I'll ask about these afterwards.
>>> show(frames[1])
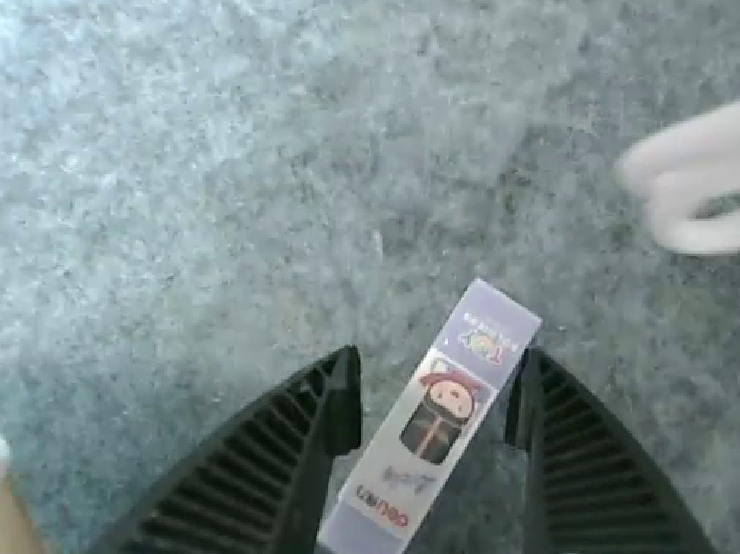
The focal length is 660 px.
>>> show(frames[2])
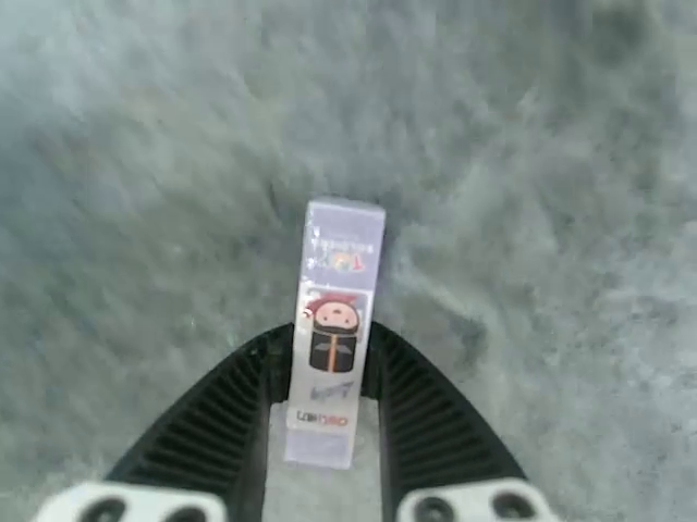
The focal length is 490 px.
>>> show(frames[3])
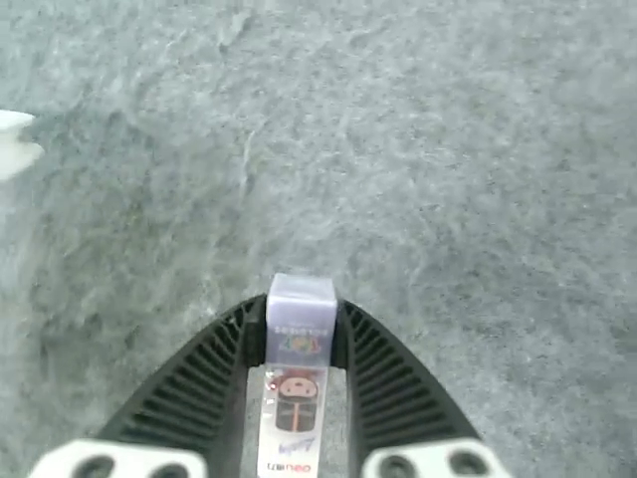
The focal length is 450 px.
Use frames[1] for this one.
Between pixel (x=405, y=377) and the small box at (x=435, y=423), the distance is 1.8 centimetres.
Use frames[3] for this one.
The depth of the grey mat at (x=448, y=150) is 22.9 centimetres.
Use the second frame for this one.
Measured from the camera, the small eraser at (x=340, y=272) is 10.7 centimetres away.
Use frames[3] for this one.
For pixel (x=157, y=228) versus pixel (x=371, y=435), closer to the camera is pixel (x=371, y=435).
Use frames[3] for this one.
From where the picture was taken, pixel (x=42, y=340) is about 22.8 centimetres away.
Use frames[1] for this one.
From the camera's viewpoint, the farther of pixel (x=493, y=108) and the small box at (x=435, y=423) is pixel (x=493, y=108).
